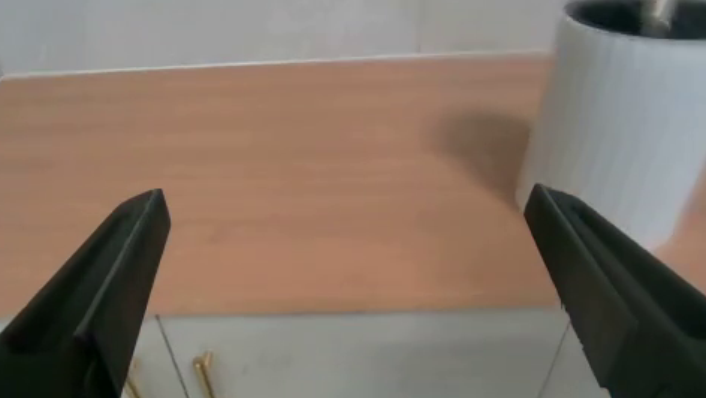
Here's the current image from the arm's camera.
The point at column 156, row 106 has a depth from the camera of 77.0 centimetres.
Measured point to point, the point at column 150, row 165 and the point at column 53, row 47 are 46.3 centimetres apart.
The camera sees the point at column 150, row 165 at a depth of 61.5 centimetres.
